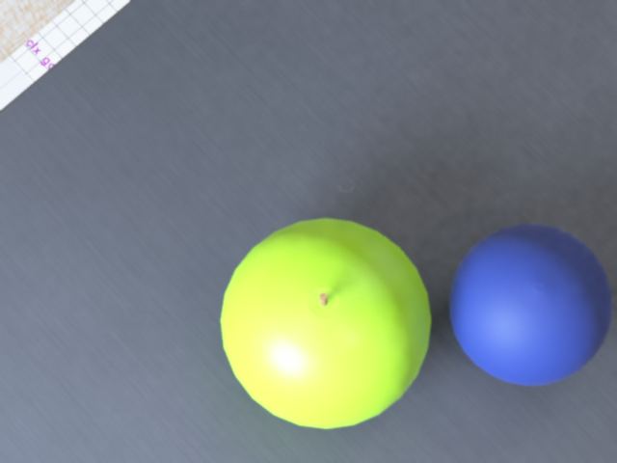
Input: Find the depth of the ball at 530,304.
Output: Maybe 48.3 cm.
Input: Ranking point 348,334 and point 120,226 by distance from the camera, which comes out farther?
Output: point 120,226
Input: Depth to point 344,316, please.
Output: Roughly 47.4 cm.
Input: Pick the farther one: point 598,10 or point 275,338.
Output: Point 598,10 is farther.
Input: Compared with point 501,296, is point 519,4 closer to the camera?
Output: No.
Input: Please estimate how far point 344,316 lies from the ball at 530,304.
Output: Somewhere around 6.3 cm.
